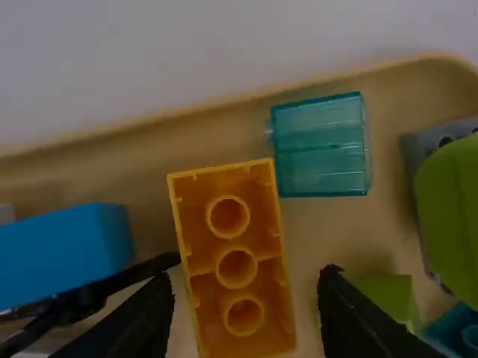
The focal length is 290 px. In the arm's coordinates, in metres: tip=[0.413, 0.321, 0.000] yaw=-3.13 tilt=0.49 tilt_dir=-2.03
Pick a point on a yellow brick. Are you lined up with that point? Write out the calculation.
Yellow brick: at (237, 257)
Spot straight below the gripper: (246, 287)
Offset right in the image ≈ -0.005 m
Offset up in the image ≈ 0.012 m
Image right, in the arm's axes = (cos(yaw), sin(yaw)) = (cos(-3.13), sin(-3.13)) = (-1.000, -0.012)
Image up, in the arm's axes = (-sin(yaw), cos(yaw)) = (0.012, -1.000)
Move = offset right × image right + offset up × image up = -0.005 × (-1.000, -0.012) + 0.012 × (0.012, -1.000) = (0.005, -0.012) m
Target = tip + move = (0.413, 0.321) + (0.005, -0.012) = (0.418, 0.309) m
Length of the move = √(0.005² + (-0.012)²) = 0.013 m
Lined up (within 0.02 m)? 0.013 < 0.02, so yes
